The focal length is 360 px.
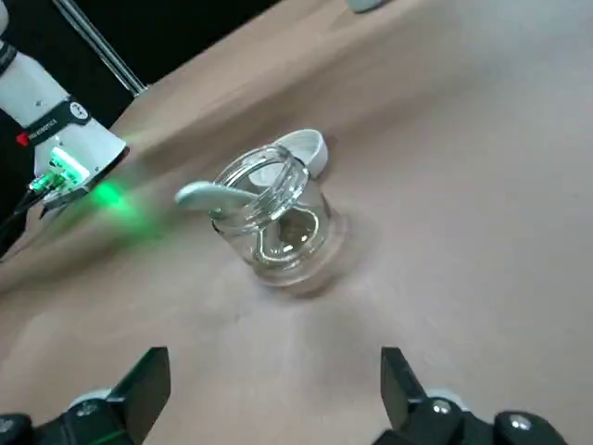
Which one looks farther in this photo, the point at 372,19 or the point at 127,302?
the point at 372,19

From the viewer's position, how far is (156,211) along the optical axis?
487 millimetres

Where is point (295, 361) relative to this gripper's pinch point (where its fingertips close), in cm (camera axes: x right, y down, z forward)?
(0.7, 2.9, 6.3)

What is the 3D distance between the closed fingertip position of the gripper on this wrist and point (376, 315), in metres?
0.079

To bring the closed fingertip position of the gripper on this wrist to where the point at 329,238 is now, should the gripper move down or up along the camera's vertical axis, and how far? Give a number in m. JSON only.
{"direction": "up", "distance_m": 0.044}

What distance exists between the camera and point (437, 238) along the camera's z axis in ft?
0.747

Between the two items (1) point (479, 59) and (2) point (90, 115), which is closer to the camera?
(1) point (479, 59)

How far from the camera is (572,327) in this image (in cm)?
15.9

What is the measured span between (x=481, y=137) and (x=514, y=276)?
0.418 ft

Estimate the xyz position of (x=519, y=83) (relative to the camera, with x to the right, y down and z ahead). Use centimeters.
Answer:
(18.1, -11.5, 29.1)

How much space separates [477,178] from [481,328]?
0.366 feet

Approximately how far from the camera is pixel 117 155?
771mm

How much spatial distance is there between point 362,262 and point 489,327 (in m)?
0.089

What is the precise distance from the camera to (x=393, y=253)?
0.237 meters

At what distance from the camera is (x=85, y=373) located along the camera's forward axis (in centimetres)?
31.7

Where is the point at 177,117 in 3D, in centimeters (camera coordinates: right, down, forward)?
(-26.6, -23.7, 79.2)

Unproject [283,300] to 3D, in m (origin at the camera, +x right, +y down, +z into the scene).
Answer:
(-0.011, 0.055, 0.258)

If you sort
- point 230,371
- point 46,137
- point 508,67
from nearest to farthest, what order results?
point 230,371, point 508,67, point 46,137

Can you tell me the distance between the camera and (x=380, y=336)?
7.95 inches

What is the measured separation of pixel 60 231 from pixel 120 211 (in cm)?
18.5

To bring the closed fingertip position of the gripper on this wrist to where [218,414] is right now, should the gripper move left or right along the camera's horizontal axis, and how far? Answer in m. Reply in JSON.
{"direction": "left", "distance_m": 0.040}

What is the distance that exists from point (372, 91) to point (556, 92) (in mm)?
189

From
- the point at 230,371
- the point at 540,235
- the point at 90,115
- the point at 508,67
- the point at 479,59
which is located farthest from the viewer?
the point at 90,115

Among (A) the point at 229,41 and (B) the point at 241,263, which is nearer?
(B) the point at 241,263

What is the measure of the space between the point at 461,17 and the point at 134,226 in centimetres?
49.4

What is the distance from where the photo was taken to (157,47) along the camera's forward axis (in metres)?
1.241

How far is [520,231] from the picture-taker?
0.203 m
